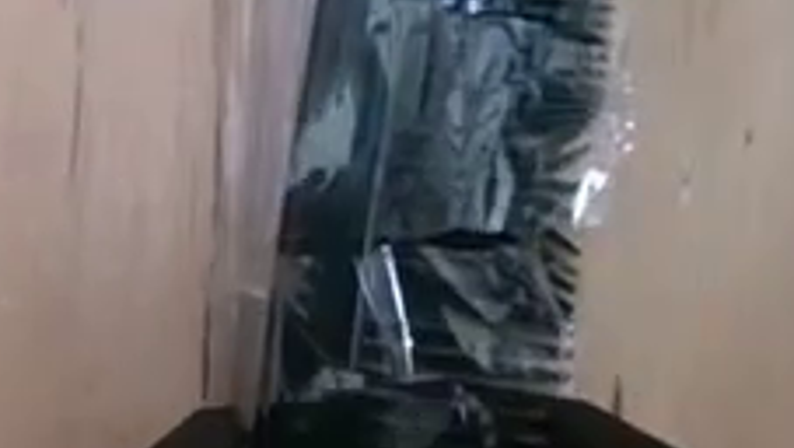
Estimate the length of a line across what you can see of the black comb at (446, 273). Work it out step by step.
True size: about 2.4 cm
Opposite edges: (281, 255), (576, 288)
Size in the image = sqrt((576 - 281)^2 + (288 - 255)^2) = 297 px
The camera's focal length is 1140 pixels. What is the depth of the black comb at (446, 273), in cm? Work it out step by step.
Depth = focal length * true size / size in the image = 1140 * 2.4 / 297 = 9.2 cm
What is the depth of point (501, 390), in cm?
9.3
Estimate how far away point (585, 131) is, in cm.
9.4
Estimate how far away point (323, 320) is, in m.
0.093
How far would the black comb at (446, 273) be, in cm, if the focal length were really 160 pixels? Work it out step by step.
Depth = focal length * true size / size in the image = 160 * 2.4 / 297 = 1.3 cm
